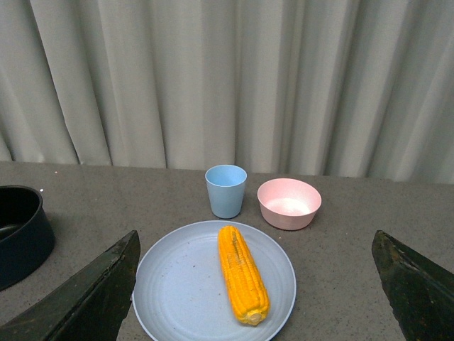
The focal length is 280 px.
* **alignment offset from the tool axis to the plate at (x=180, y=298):** 7.4cm to the left / 27.9cm down.
* **end effector to the plate axial:** 17.8cm.
* **the corn distance from fingertips:** 27.7cm.
